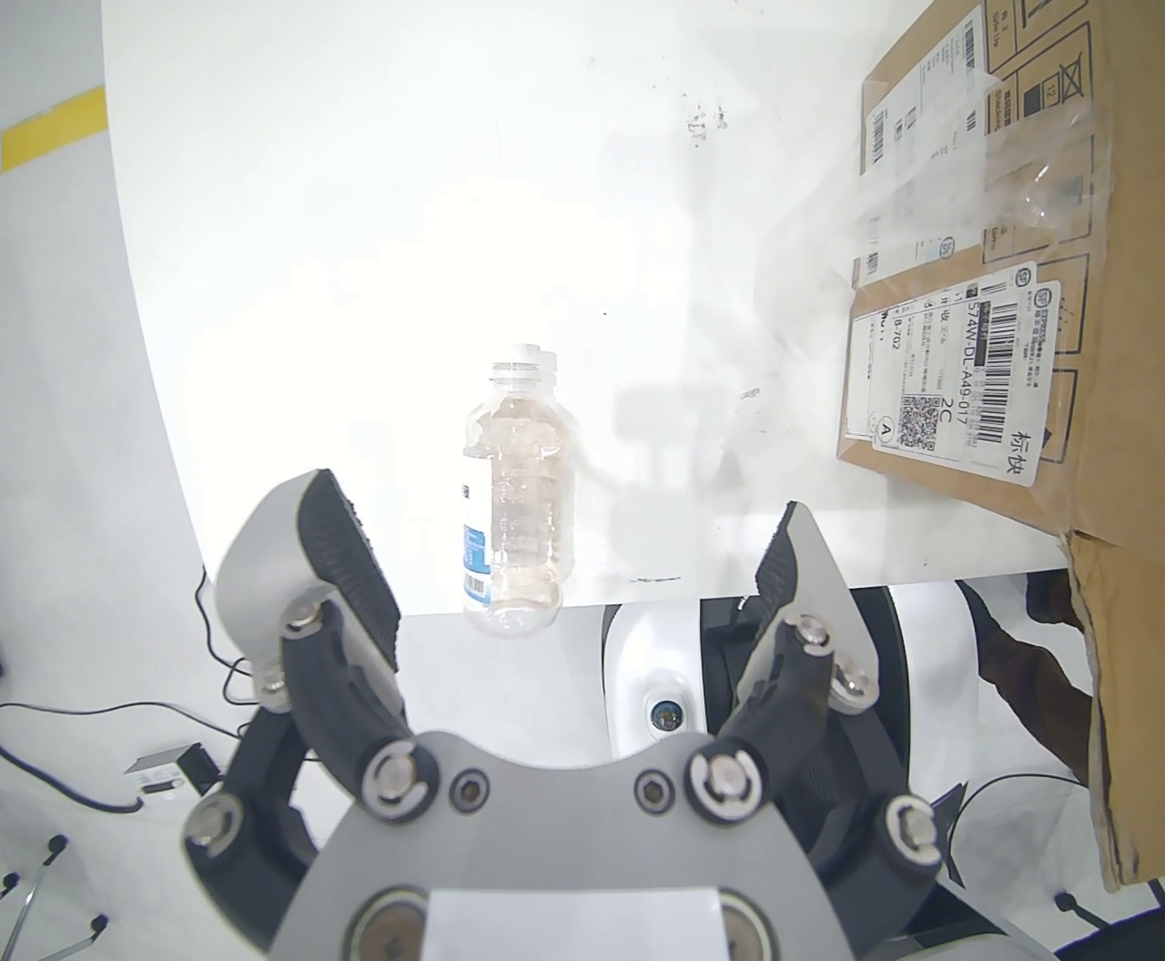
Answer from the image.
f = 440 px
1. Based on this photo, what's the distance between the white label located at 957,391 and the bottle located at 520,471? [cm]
22.4cm
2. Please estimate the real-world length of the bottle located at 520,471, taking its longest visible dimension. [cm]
19.0cm
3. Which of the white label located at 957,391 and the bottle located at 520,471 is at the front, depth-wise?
the white label
